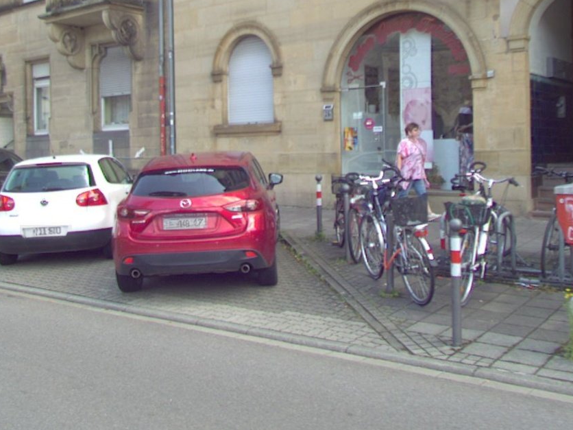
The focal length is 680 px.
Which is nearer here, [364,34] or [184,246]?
[184,246]

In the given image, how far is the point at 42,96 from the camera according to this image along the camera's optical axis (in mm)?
19604

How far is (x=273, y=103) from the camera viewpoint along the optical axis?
14.0 metres

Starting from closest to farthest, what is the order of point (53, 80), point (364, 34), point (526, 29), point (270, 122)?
point (526, 29) → point (364, 34) → point (270, 122) → point (53, 80)

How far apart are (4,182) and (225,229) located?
403cm

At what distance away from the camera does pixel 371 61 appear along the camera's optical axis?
1425cm

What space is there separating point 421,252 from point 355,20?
736 cm

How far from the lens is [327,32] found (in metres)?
12.9

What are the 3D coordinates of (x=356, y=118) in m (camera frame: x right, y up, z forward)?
(1.39, 1.89, 13.80)

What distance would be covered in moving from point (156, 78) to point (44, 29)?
4826 millimetres

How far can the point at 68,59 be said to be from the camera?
17.1m

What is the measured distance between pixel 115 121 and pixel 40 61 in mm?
3038

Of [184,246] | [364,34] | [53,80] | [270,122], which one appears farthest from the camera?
[53,80]

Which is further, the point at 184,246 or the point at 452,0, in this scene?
the point at 452,0

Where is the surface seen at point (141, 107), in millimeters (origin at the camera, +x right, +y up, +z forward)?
(-3491, 2498, 16094)

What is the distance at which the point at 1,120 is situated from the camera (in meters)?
20.9

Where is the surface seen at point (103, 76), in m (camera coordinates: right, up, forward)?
(-4.78, 3.49, 17.30)

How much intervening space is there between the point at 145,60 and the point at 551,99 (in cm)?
892

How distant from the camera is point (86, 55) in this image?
17.3 m

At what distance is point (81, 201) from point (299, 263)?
119 inches

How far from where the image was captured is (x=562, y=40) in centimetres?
1250

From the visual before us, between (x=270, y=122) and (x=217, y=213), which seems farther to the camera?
(x=270, y=122)

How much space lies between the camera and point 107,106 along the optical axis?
1776 cm
